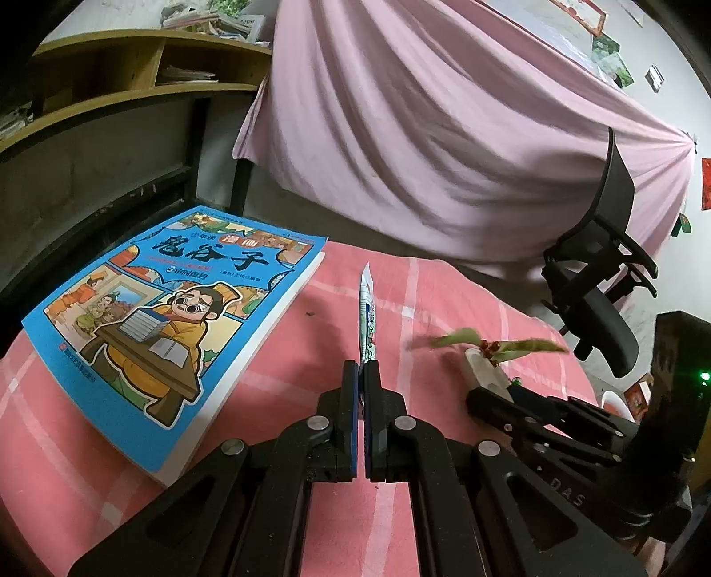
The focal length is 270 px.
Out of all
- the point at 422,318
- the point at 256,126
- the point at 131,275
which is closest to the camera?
the point at 131,275

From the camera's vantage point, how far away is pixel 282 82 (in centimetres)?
62.0

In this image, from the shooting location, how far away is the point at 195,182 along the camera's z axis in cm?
99.6

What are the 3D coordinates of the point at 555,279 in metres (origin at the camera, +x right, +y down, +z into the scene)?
(0.566, -0.058, 0.624)

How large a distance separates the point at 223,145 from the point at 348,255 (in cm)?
104.2

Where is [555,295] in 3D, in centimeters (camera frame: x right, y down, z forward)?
(54.5, -1.3, 60.4)

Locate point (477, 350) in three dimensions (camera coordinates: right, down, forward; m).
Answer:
(0.091, 0.038, 0.189)

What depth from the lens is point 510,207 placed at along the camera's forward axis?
82.1 cm

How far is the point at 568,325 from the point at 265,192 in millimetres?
1247

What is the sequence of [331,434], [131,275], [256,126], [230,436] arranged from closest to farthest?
1. [331,434]
2. [230,436]
3. [131,275]
4. [256,126]

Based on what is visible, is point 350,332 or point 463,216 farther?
point 463,216

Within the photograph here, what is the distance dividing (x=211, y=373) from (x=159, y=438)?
0.124ft

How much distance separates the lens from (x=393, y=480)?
0.221ft

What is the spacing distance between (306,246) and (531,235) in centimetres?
96.3

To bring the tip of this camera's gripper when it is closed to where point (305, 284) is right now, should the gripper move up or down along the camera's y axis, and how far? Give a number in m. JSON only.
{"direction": "up", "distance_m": 0.047}

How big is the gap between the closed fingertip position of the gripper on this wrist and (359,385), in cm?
1.9

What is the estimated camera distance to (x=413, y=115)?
2.245 feet

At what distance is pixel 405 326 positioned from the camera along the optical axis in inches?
7.68

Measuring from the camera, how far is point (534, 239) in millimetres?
846

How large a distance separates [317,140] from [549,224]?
87.5 centimetres

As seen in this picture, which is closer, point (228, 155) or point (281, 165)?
point (281, 165)

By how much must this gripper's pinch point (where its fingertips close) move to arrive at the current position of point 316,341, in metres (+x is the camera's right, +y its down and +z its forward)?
(-0.024, -0.010, 0.032)

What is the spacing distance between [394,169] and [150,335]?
0.853 meters

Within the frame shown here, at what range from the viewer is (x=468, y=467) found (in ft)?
0.209

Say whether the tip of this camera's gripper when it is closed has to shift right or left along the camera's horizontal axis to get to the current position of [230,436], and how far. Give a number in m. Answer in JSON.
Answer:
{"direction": "left", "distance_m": 0.057}

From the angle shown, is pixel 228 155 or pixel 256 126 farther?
pixel 228 155

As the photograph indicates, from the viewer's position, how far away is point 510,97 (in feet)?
1.947
